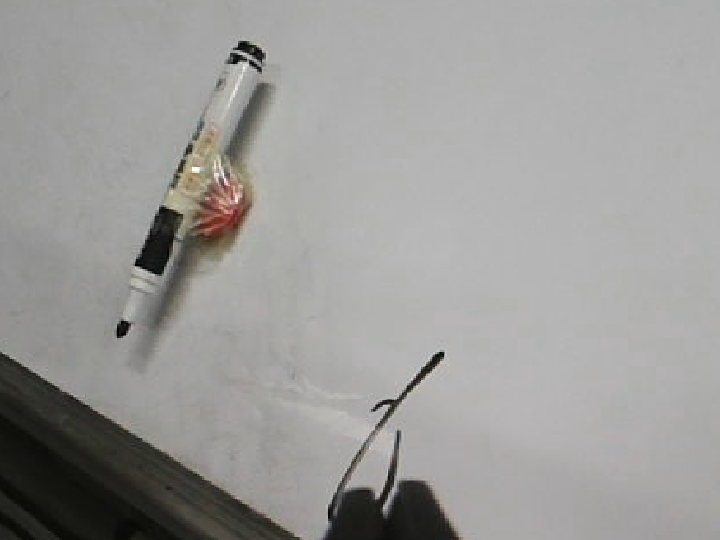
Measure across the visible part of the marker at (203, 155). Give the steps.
Actual size: about 13.5 cm
Edge pixels: (125, 333), (252, 45)
Size in the image = sqrt((252 - 125)^2 + (333 - 45)^2) = 315 px
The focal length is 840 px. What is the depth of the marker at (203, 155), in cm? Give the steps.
Distance from the camera = focal length * actual size / size in the image = 840 * 13.5 / 315 = 36.0 cm
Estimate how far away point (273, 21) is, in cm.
39.4
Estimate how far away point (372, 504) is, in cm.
10.5
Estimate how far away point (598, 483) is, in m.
0.267
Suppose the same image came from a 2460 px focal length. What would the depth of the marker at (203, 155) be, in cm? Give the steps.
Distance from the camera = focal length * actual size / size in the image = 2460 * 13.5 / 315 = 105.4 cm
